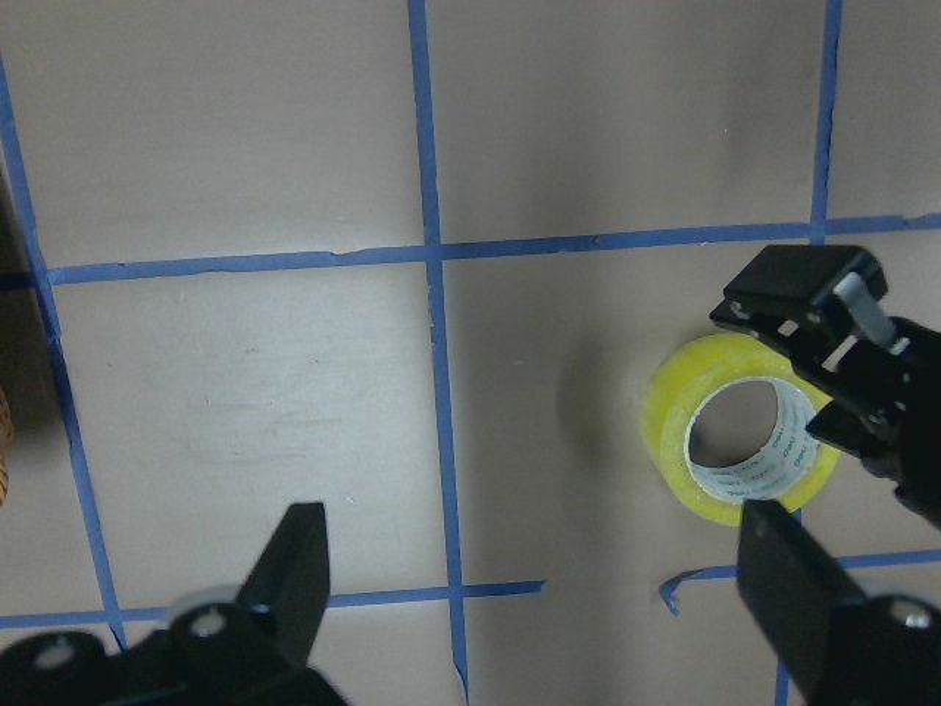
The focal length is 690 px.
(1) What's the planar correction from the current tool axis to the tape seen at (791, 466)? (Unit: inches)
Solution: right: 7.1; down: 3.6
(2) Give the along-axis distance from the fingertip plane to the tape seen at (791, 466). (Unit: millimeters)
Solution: 270
